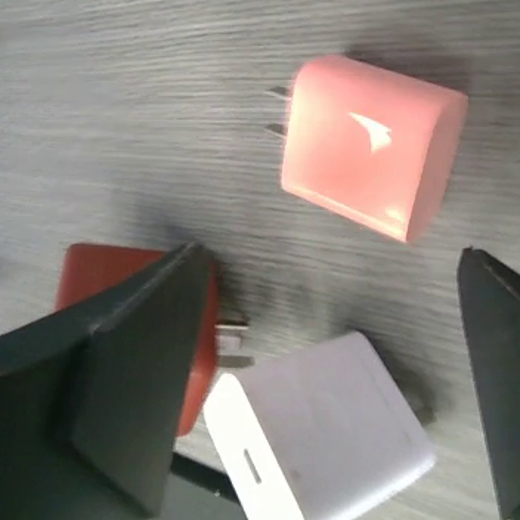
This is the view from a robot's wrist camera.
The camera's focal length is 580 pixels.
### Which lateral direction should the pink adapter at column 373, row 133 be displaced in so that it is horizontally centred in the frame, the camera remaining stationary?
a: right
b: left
b

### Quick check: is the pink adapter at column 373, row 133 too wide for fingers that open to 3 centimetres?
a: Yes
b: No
a

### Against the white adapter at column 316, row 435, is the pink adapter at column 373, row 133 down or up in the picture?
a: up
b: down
a

